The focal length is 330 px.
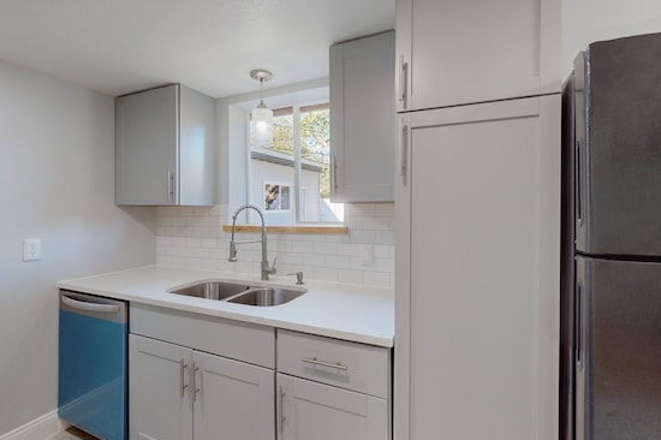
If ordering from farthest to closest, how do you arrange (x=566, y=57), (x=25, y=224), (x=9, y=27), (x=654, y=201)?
(x=25, y=224), (x=9, y=27), (x=566, y=57), (x=654, y=201)

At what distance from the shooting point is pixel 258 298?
2.08 m

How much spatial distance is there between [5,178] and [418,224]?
7.24 feet

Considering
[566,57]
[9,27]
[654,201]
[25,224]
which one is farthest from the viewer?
[25,224]

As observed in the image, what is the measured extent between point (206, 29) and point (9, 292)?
1804 mm

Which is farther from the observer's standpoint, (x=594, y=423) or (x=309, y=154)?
(x=309, y=154)

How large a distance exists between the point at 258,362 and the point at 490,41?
1494mm

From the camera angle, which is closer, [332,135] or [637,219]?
[637,219]

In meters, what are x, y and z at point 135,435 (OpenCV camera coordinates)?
(-1.06, 1.16, 1.82)

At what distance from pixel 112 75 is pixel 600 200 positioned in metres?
2.45

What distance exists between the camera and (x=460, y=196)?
43.2 inches

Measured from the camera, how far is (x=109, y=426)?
188 cm

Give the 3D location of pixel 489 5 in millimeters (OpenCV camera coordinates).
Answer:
(503, -679, 1036)

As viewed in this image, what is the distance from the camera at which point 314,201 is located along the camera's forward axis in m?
2.46

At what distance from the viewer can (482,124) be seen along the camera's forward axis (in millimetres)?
1067

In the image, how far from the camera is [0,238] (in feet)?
5.90

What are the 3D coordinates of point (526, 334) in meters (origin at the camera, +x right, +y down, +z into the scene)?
(0.59, 0.35, 1.03)

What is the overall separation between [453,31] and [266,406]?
162cm

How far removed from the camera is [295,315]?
4.73 feet

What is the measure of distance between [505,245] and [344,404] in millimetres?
826

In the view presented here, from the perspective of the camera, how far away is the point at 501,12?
1023mm

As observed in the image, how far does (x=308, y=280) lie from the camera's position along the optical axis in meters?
2.12

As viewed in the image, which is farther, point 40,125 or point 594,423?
point 40,125
